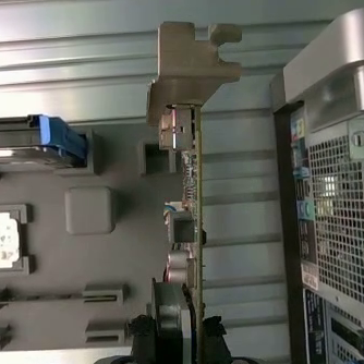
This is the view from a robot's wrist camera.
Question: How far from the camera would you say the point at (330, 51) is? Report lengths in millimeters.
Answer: Roughly 269mm.

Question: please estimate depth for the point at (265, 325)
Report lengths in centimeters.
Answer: Roughly 40.4cm.

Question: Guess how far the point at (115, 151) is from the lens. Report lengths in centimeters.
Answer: Roughly 39.8cm.

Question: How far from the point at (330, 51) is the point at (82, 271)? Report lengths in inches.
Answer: Roughly 10.8in.

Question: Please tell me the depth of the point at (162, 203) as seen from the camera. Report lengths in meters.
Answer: Roughly 0.400m.

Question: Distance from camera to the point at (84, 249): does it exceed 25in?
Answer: No.

